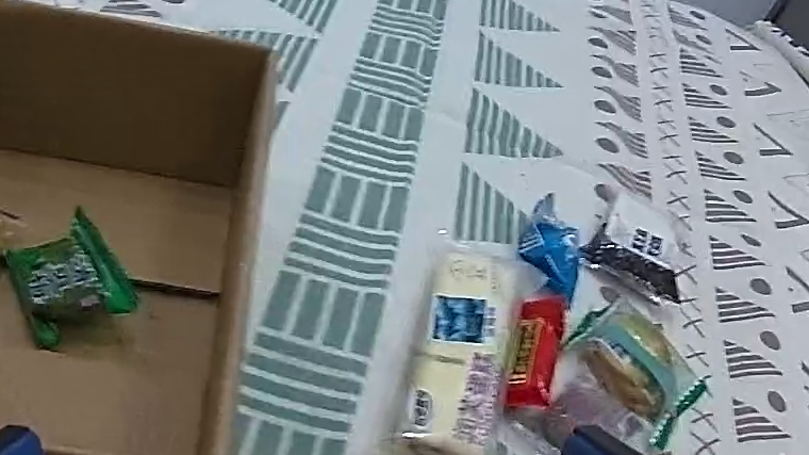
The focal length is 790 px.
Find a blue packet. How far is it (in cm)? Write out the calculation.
Pixel: (546, 241)
Opposite edges: (531, 218), (575, 288)
Size in the image = sqrt((575 - 531)**2 + (288 - 218)**2) = 83 px
Physical size ~ 4.6 cm
Distance from the camera = focal length * physical size / size in the image = 790 * 4.6 / 83 = 43.8 cm
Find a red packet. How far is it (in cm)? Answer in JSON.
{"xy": [540, 323], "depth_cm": 38.7}
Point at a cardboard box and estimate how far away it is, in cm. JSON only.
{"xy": [37, 111], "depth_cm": 37.1}
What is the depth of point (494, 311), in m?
0.37
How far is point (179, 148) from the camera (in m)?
0.38
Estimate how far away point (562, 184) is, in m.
0.49
